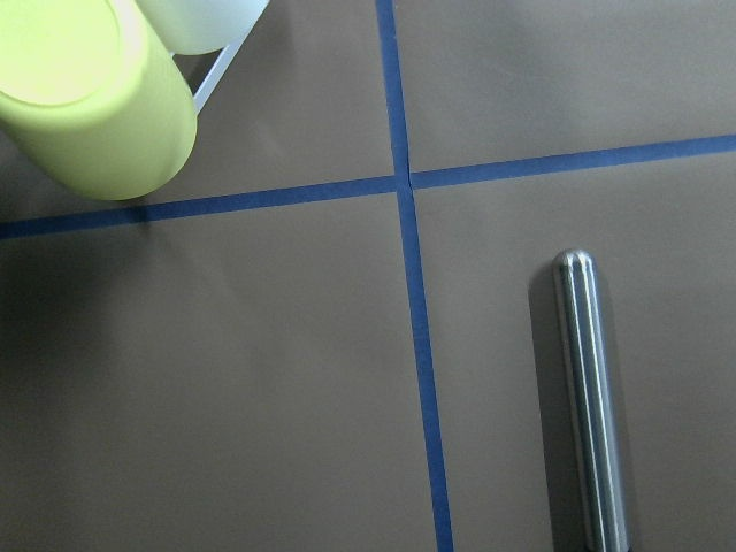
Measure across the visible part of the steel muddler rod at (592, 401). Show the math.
Physical span ~ 2.3 cm
Endpoints: (571, 404), (612, 399)
Span in the image = sqrt((612 - 571)**2 + (404 - 399)**2) = 41 px
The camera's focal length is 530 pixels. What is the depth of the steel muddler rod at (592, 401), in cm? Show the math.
Depth = focal length * physical span / span in the image = 530 * 2.3 / 41 = 29.7 cm
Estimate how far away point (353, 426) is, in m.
0.325
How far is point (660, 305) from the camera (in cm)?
31.7
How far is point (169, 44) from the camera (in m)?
0.227
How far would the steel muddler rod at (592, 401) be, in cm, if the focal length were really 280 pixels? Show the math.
Depth = focal length * physical span / span in the image = 280 * 2.3 / 41 = 15.7 cm
